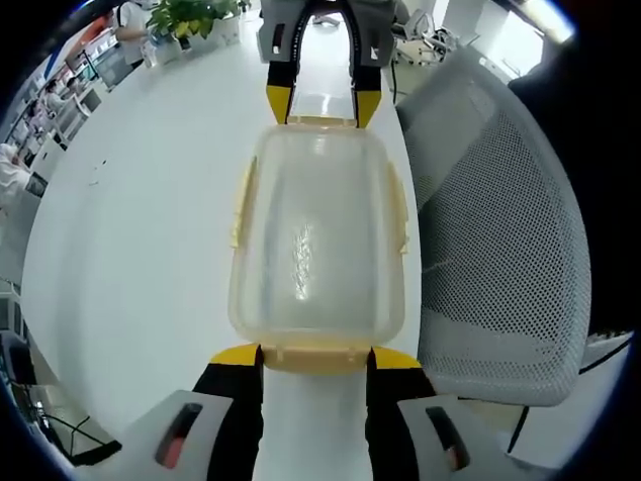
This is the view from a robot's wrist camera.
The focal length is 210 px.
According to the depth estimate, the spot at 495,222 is 17 cm from the camera.
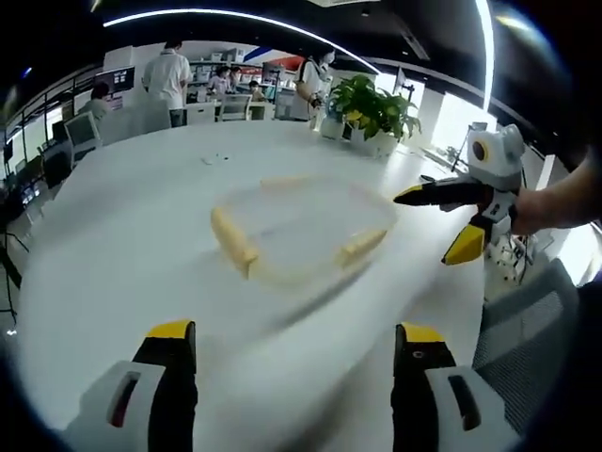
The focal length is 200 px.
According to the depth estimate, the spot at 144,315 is 13 cm from the camera.
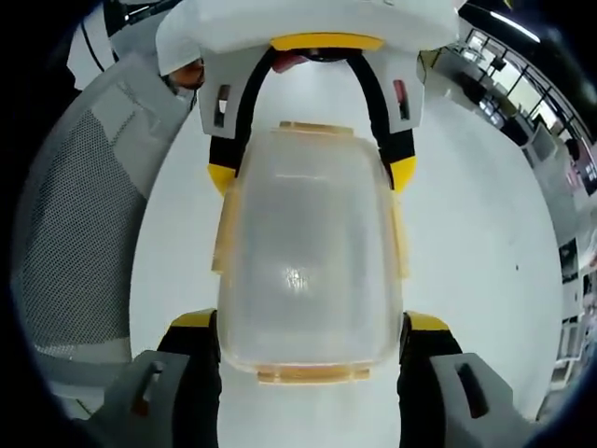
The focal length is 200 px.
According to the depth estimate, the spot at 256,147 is 14 cm from the camera.
